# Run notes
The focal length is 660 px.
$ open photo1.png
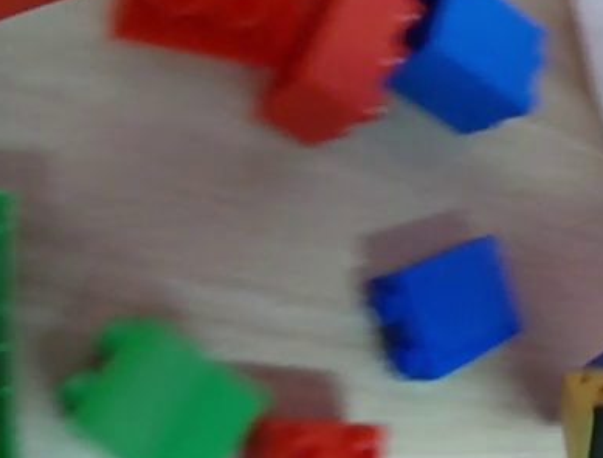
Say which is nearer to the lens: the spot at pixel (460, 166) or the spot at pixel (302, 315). spot at pixel (302, 315)
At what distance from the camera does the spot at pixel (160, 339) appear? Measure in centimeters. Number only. 13.4
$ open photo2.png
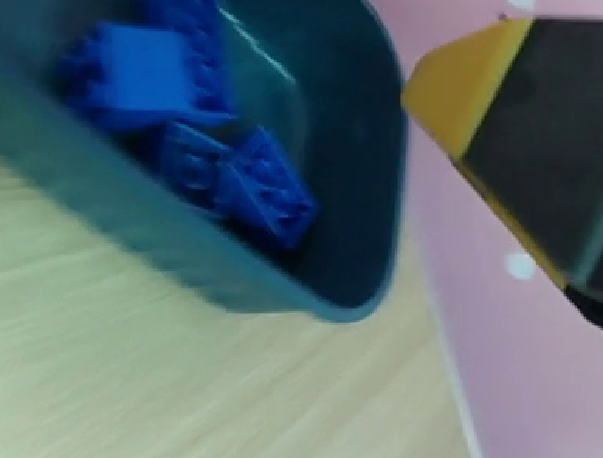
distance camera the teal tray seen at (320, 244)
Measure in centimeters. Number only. 31.1
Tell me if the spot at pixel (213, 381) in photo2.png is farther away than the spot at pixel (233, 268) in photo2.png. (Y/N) Y
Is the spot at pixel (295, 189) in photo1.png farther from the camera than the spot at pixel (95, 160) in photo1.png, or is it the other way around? spot at pixel (295, 189) in photo1.png
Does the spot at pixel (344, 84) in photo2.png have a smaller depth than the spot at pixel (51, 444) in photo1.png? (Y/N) N
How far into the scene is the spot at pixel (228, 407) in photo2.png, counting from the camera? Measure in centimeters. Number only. 27.6
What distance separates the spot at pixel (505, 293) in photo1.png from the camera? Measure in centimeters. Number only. 18.7
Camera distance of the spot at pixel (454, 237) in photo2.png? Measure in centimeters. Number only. 51.4
